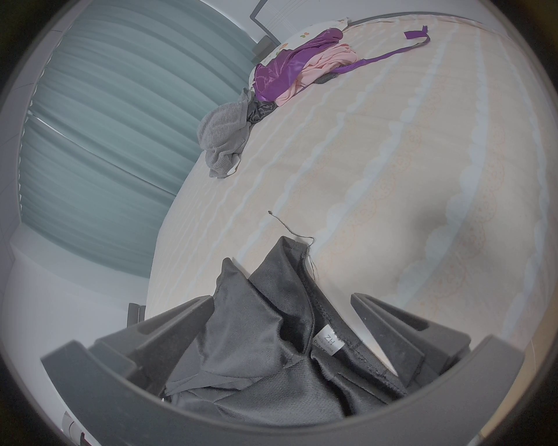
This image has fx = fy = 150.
Query: How far from the camera would you say the spot at (362,288) is? Answer in a sentence.
Result: The spot at (362,288) has a depth from the camera of 0.093 m.
Query: How far does the camera sit from the spot at (159,120)? Tell me briefly.
Result: The scene depth at the spot at (159,120) is 0.935 m.
Query: is the spot at (179,280) further away than 0.14 m from cam
(Y/N)
Result: Y
Query: Estimate depth: the spot at (221,313). Answer in a sentence.
Result: The z-distance from the camera to the spot at (221,313) is 0.169 m.
Query: Please estimate how far the spot at (335,101) lies from the spot at (179,280). Answer in a sentence.
Result: Measured point to point, the spot at (335,101) and the spot at (179,280) are 0.522 m apart.
Query: Judging from the image, how far is the spot at (221,313) from the spot at (298,191)? Answer in a sentence.
Result: The distance separating the spot at (221,313) and the spot at (298,191) is roughly 0.180 m.
Query: Which is closer to where the photo was taken from, the spot at (144,233) or the spot at (335,101)? Answer in a sentence.
Result: Depth-wise, of the spot at (144,233) and the spot at (335,101), the nearer is the spot at (335,101).
Query: Next, the distance between the spot at (159,120) and the spot at (144,233). Answer in a sentence.
Result: Going straight from the spot at (159,120) to the spot at (144,233) covers 1.293 m.
